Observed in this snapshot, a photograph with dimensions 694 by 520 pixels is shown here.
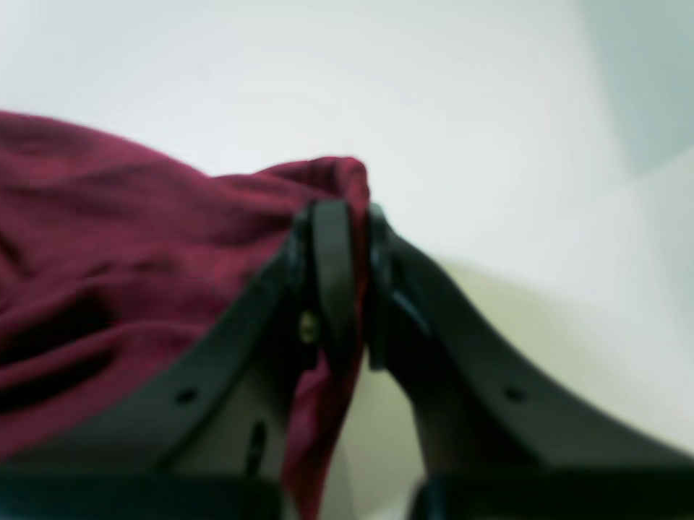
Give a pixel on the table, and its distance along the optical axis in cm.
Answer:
[542, 108], 20.6 cm

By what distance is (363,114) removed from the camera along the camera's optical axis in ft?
0.715

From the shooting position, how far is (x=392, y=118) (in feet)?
0.706

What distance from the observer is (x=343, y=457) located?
17.7 centimetres

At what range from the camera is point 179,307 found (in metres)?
0.181

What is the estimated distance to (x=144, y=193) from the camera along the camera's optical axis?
19.5 centimetres

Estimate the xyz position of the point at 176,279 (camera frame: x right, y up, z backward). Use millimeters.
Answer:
(-77, -9, -181)

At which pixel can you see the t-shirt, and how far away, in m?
(35, 252), 0.193 m

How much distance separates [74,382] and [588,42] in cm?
30.9

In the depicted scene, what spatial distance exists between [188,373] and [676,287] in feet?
0.690

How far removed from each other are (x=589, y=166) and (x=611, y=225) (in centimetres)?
3.2

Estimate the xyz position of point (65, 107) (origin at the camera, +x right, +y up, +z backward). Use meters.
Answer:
(-0.171, 0.092, -0.242)

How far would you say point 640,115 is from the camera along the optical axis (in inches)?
7.80

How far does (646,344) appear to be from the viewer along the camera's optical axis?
0.570 feet

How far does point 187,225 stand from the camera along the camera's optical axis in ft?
0.627

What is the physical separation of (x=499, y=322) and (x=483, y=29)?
164 millimetres
